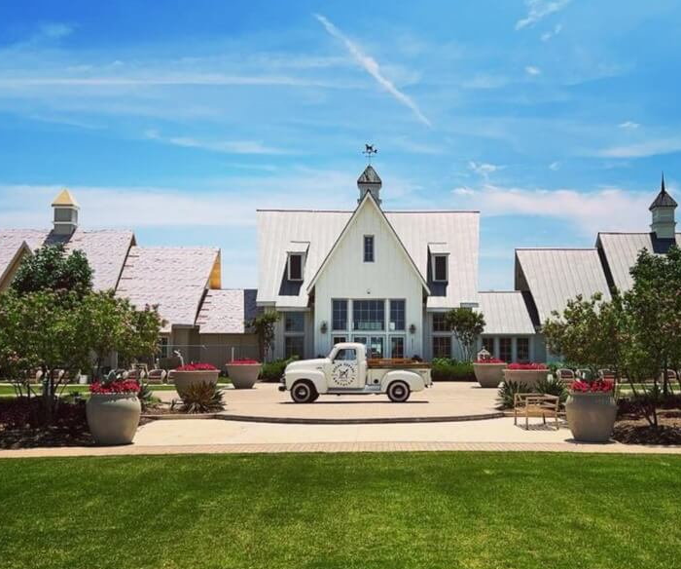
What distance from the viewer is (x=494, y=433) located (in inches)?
691

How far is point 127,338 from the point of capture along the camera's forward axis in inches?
802

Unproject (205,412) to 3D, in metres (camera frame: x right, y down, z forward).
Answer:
(-3.71, 3.53, 21.90)

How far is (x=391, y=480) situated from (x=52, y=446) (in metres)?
7.88

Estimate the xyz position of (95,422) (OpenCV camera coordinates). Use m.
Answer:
(-4.87, 2.74, 15.87)

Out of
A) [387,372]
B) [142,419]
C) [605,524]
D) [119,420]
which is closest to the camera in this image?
[605,524]

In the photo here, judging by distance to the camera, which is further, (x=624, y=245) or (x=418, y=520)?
(x=624, y=245)

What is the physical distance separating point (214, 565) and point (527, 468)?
6.29m

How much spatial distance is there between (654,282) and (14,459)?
17137mm

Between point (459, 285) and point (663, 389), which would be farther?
point (459, 285)

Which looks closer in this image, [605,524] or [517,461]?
[605,524]

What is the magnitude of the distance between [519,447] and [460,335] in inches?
1055

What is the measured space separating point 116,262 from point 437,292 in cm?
1979

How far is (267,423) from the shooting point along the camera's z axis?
1979 cm

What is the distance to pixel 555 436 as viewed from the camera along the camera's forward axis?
17.1 m

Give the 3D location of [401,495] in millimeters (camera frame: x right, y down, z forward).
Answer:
(813, 2813, 10529)

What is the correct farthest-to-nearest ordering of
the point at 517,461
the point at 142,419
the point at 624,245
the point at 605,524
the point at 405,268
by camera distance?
the point at 624,245 > the point at 405,268 > the point at 142,419 > the point at 517,461 > the point at 605,524

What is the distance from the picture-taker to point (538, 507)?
32.5 ft

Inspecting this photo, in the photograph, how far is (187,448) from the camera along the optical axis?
49.4 feet

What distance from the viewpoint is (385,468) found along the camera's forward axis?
1244 cm

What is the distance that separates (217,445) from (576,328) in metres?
9.57

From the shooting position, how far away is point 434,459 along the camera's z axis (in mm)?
13252

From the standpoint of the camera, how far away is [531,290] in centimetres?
4588
